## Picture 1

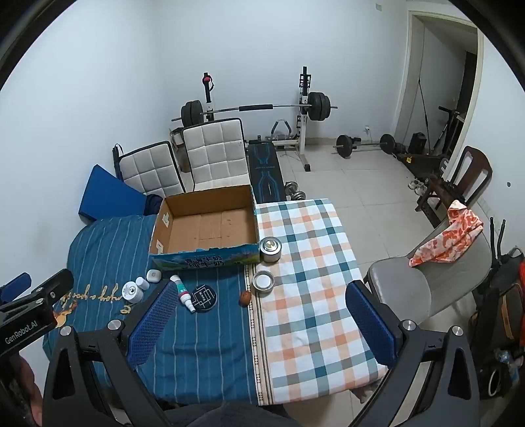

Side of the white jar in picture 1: left.
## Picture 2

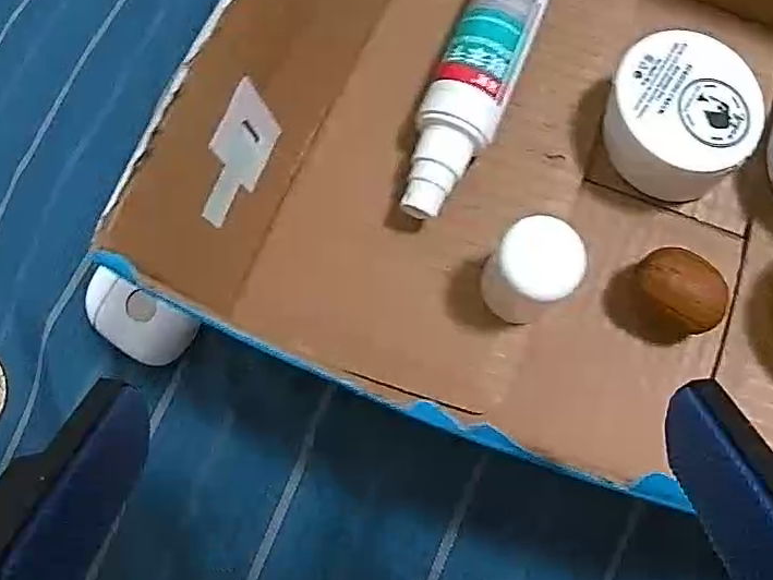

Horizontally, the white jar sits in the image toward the right.
